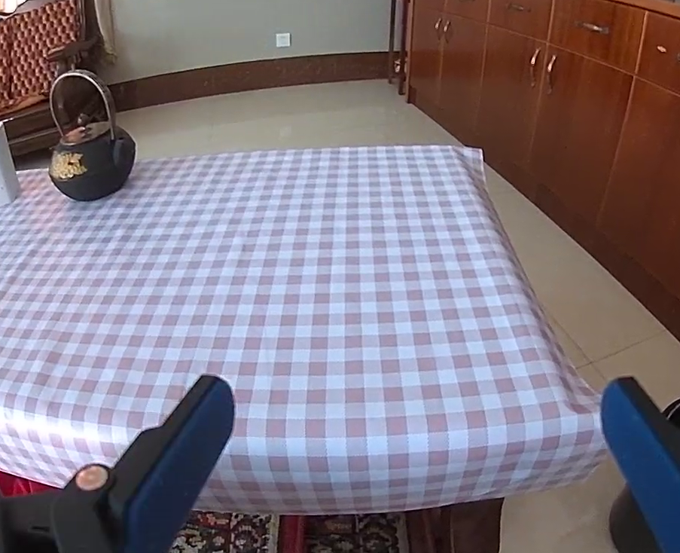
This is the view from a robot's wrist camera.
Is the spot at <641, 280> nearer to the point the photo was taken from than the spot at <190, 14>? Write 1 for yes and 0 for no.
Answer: 1
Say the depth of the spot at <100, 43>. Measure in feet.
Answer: 7.2 feet
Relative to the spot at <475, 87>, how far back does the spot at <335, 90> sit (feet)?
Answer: 3.1 feet
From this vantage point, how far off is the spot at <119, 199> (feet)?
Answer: 2.1 feet
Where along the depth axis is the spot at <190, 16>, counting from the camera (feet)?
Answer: 7.6 feet
